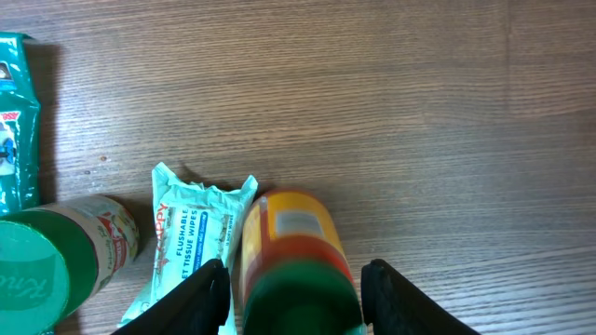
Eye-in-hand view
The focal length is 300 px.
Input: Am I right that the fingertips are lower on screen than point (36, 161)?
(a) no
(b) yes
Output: b
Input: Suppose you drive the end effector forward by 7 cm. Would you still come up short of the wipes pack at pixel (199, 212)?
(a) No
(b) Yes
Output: b
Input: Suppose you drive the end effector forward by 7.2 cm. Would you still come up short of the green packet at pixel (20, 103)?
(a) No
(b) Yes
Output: b
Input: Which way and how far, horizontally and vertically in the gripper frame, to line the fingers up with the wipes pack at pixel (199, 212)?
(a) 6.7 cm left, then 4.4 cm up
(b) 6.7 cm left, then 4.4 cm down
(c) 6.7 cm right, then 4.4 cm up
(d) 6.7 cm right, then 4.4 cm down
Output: b
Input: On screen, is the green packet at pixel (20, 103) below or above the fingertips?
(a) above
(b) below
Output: a
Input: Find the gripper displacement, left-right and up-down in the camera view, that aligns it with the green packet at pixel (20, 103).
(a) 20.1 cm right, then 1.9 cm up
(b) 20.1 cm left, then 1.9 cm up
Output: b
